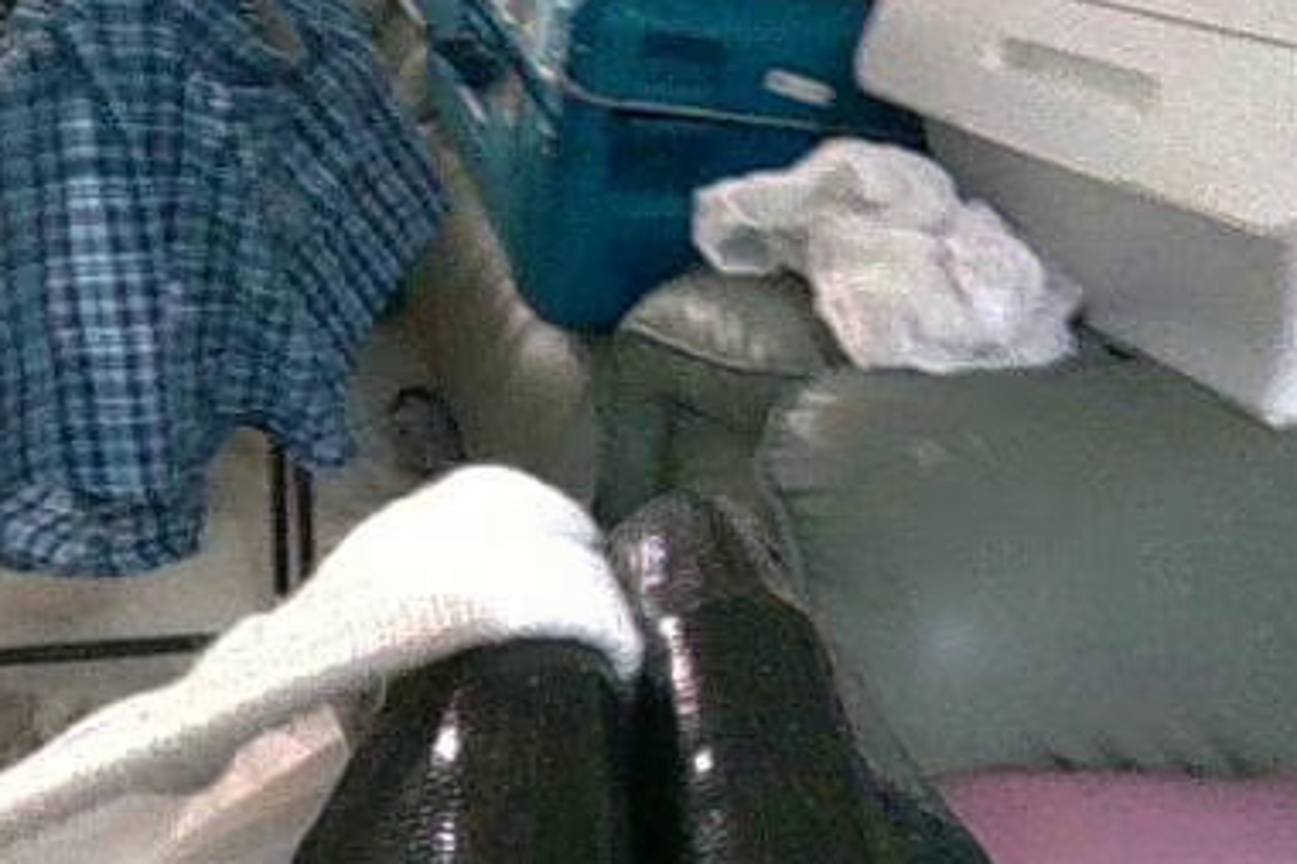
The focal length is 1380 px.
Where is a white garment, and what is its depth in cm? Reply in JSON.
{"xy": [926, 281], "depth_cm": 77.6}
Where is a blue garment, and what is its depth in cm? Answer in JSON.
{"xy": [175, 206], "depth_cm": 76.1}
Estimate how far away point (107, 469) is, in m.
0.77
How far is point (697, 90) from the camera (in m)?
0.95
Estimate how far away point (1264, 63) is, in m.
0.68
